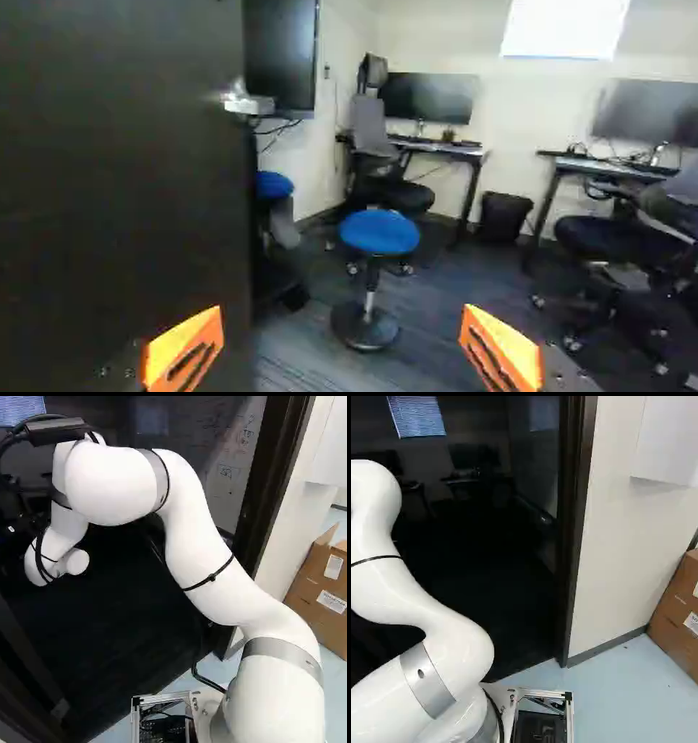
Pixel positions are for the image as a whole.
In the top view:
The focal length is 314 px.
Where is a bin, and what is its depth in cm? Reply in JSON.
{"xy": [505, 218], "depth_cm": 256.7}
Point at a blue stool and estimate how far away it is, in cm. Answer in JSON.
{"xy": [379, 233], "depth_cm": 123.2}
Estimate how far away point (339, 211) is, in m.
3.070
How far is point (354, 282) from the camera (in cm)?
193.8
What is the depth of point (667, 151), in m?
2.069
